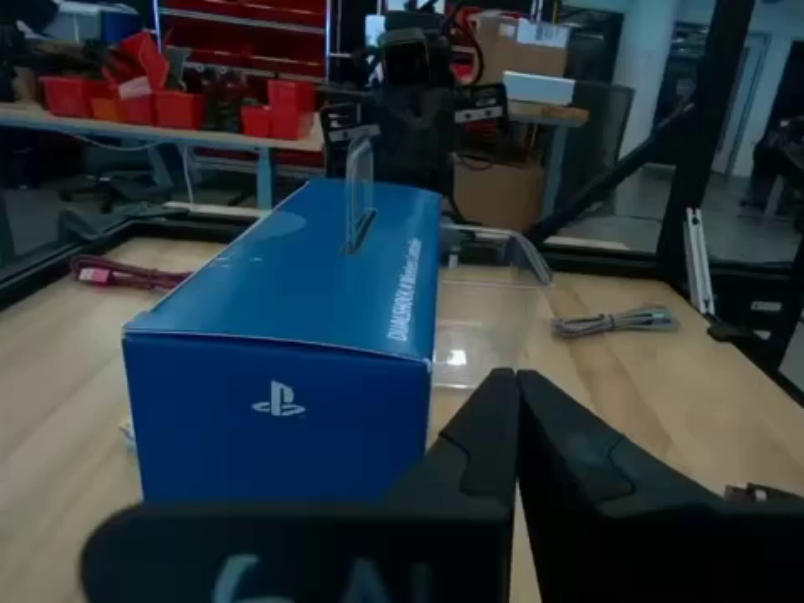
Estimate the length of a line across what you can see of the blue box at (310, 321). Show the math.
Real size ≈ 6.7 cm
Endpoints: (133, 321), (436, 321)
Size in the image = 436 - 133 = 303 px
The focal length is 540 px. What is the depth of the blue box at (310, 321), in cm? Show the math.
Depth = focal length × real size / size in the image = 540 × 6.7 / 303 = 11.9 cm
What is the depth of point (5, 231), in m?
2.589
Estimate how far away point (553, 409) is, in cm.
8.6
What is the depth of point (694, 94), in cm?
69.2
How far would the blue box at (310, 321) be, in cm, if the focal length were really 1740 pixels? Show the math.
Depth = focal length × real size / size in the image = 1740 × 6.7 / 303 = 38.5 cm
